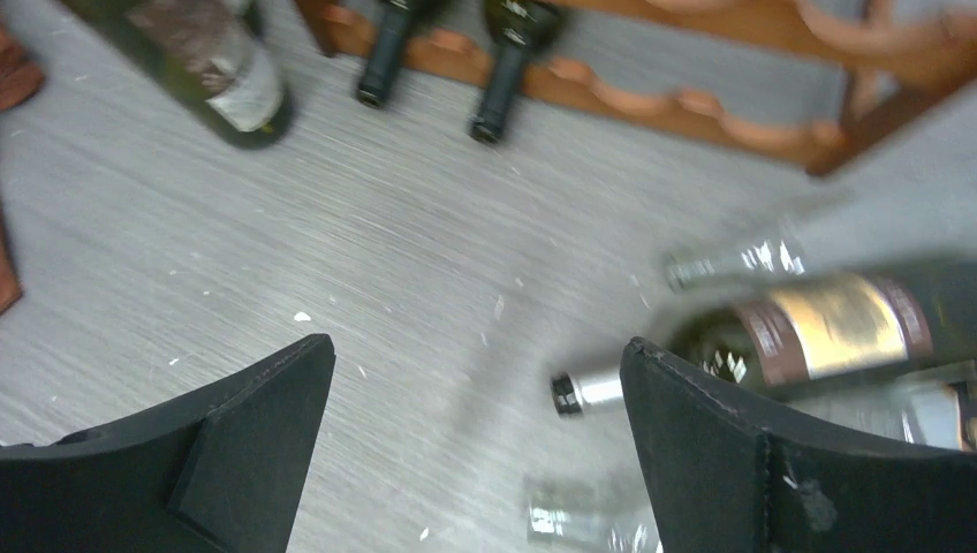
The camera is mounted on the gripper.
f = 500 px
1. Does the label @ (839,325) have a width larger than 10 centimeters?
No
2. quick one: does the wine bottle @ (395,31) move right or left to get to the wine rack @ (924,51)?
Right
3. The wine bottle @ (395,31) is the target. Which way does the label @ (839,325) have to move in the image to reach it, right or left?
Left
4. If the robot picked up the label @ (839,325) and carried it over to the wine bottle @ (395,31), would it move up or down in the image?
Up
5. The wine rack @ (924,51) is staying where it is; to get the wine bottle @ (395,31) there, must it go farther from the camera or closer to it?
Closer
6. Relative to the photo, should the wine rack @ (924,51) be pushed down or up so it arrives at the label @ (839,325)?
Down
